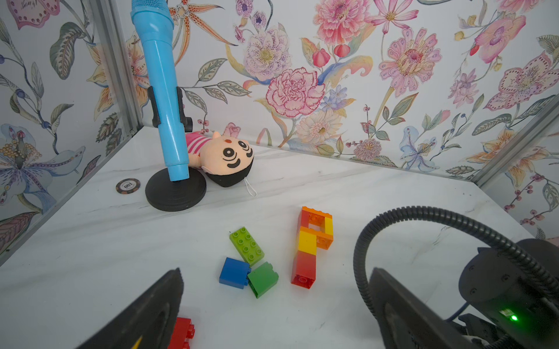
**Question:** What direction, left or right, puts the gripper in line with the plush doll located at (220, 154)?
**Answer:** left

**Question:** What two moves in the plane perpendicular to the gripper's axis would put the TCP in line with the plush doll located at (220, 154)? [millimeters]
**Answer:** 113 left, 62 down

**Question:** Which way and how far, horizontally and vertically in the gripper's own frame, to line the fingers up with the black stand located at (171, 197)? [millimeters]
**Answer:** 201 left, 124 down

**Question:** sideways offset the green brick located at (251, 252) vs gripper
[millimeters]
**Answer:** 43 left

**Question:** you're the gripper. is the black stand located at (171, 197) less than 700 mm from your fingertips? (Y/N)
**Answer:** Y.

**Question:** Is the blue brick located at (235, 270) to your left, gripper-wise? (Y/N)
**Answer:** Y.

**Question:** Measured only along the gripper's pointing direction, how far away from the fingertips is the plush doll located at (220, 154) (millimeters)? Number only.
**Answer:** 299

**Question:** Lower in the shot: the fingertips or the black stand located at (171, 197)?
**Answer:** The fingertips.

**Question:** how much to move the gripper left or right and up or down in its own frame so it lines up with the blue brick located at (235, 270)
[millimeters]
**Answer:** 63 left, 176 down

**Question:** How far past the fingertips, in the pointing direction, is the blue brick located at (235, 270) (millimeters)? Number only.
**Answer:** 140

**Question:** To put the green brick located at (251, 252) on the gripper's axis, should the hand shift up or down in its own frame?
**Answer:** down

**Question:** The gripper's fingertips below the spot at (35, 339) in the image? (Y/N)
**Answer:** N.

